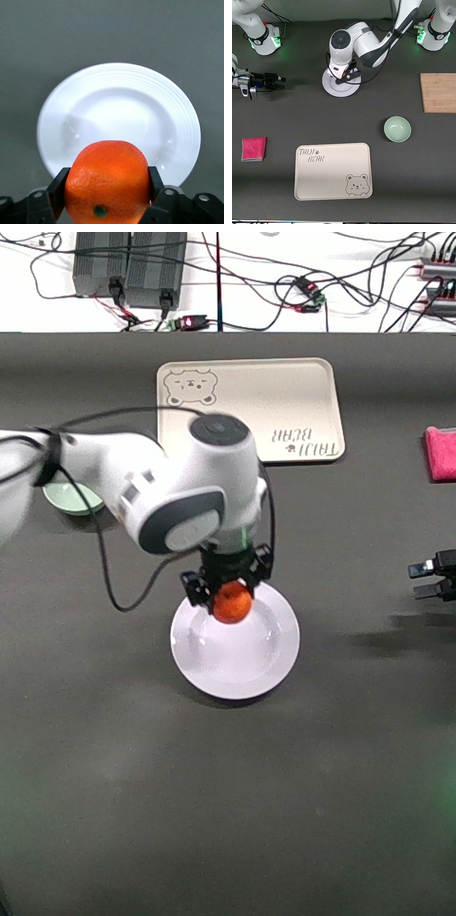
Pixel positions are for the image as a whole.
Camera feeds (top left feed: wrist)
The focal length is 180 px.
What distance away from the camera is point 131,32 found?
0.228 m

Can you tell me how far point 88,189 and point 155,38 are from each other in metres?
0.194

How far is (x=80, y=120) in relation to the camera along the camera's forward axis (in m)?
0.266

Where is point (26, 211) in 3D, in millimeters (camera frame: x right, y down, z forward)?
(-46, 54, 99)

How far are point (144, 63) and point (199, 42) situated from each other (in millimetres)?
73

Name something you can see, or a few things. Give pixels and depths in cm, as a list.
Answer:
- plate (120, 116): 25.9 cm
- orange (106, 182): 11.9 cm

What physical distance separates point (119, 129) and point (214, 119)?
13.9 centimetres

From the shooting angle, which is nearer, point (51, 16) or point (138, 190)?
point (138, 190)

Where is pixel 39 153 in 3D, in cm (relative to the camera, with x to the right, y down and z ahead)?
(-11.8, 6.8, 30.1)

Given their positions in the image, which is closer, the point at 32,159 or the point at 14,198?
the point at 32,159

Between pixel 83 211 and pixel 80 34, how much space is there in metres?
0.203

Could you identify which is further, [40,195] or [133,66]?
[133,66]

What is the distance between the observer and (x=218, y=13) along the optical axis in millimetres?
211

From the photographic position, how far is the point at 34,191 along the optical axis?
4.52 inches

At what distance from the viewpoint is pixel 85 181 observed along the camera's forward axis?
121mm

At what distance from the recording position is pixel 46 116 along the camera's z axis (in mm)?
255

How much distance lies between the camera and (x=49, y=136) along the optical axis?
0.267 meters

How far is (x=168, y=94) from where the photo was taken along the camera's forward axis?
23.1cm
